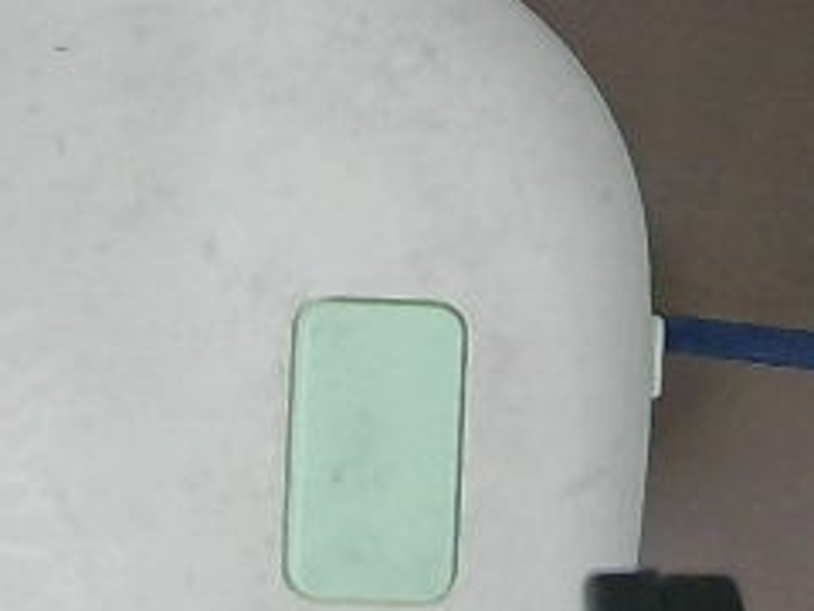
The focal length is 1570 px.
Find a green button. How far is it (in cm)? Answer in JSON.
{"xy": [381, 364], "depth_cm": 23.3}
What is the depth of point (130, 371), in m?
0.234
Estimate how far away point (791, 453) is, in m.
0.414
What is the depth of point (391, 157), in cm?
23.5
